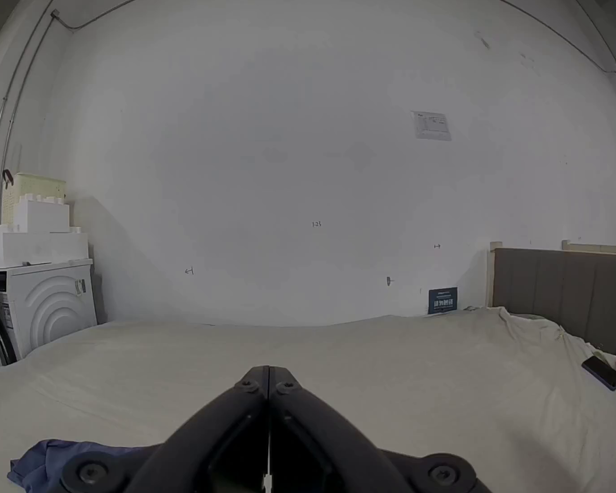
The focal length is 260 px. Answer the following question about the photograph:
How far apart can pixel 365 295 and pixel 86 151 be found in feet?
6.282

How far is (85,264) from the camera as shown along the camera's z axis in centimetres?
99.9

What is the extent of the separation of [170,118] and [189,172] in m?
0.376

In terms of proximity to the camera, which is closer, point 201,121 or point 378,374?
point 378,374

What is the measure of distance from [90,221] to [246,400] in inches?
67.20

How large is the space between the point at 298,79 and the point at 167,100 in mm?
754

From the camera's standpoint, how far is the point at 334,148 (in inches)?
46.51

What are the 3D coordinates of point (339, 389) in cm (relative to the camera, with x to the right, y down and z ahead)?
(8.7, 35.0, 56.4)

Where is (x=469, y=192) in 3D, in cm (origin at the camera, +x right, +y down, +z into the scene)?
(87.4, -29.3, 119.3)

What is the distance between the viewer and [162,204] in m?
1.171

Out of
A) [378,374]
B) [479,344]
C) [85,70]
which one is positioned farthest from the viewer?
[85,70]

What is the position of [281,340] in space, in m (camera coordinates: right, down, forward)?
(-0.094, 0.353, 0.911)

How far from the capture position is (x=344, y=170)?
3.884 ft

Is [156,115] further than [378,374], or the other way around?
[156,115]

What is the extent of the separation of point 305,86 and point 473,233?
3.807 feet

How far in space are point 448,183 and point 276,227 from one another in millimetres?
914

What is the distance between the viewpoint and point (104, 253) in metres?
1.169

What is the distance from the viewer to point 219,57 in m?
1.159

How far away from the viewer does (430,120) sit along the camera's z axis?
118.7 cm

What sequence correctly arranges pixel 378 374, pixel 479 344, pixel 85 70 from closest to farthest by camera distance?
1. pixel 378 374
2. pixel 479 344
3. pixel 85 70

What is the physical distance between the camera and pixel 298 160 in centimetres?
118.0

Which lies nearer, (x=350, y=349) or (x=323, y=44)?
(x=350, y=349)

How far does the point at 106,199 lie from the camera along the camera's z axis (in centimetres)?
116.6
